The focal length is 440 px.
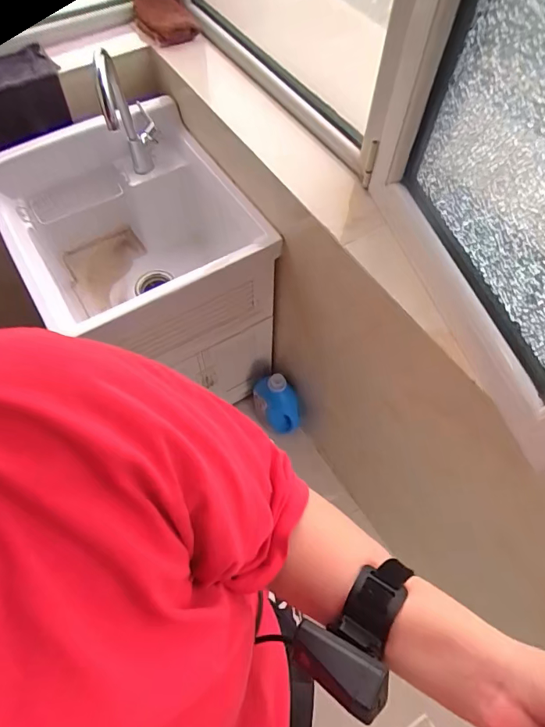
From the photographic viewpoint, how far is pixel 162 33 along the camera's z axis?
3.467 ft

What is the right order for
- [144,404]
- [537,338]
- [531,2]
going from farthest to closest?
[537,338] > [531,2] > [144,404]

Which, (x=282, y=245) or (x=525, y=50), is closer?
(x=525, y=50)

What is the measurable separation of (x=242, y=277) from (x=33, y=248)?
0.508m

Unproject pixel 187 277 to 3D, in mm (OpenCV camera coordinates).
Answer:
(-175, -178, 916)

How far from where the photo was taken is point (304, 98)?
1080mm

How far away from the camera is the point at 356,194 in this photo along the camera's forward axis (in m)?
0.938

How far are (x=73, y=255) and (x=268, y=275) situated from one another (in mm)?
555

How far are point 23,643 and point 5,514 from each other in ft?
0.165

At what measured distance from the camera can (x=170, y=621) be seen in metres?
0.225

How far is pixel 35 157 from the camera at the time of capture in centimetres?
104.8

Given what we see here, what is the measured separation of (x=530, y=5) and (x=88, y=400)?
62.8 cm

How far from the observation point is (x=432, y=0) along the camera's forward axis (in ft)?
1.955

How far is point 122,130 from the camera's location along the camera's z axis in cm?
106.3

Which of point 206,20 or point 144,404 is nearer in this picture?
point 144,404

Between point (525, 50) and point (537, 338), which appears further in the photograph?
point (537, 338)

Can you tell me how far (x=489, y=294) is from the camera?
669mm

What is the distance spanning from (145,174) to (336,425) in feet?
2.737

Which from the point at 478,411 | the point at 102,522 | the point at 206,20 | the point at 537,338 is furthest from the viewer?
the point at 206,20

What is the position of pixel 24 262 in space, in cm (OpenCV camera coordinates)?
(-58.8, -23.9, 105.0)

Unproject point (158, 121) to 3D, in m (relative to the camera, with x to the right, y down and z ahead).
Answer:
(-0.289, -0.616, 1.129)

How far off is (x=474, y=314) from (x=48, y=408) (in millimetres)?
789

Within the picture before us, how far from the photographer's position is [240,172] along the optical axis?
1105mm
